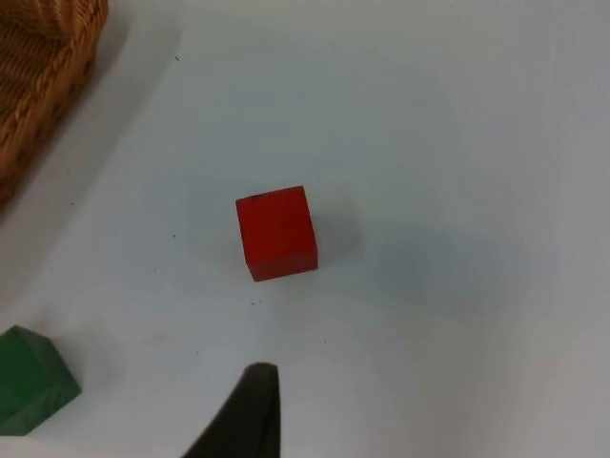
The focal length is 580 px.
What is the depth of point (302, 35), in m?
0.52
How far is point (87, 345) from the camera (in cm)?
42.6
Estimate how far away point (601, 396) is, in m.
0.40
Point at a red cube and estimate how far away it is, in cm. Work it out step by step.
Pixel: (278, 238)
Opposite edges: (268, 193), (285, 275)
Size in the image = sqrt((285 - 268)**2 + (275 - 193)**2) = 84 px
Physical size ~ 6.3 cm
Depth = focal length * physical size / size in the image = 580 * 6.3 / 84 = 43.5 cm
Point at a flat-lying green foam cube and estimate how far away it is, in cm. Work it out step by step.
Pixel: (39, 385)
Opposite edges: (40, 335), (40, 424)
Size in the image = 424 - 335 = 89 px
Physical size ~ 6.0 cm
Depth = focal length * physical size / size in the image = 580 * 6.0 / 89 = 39.1 cm
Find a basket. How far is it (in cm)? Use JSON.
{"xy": [50, 37], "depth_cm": 51.0}
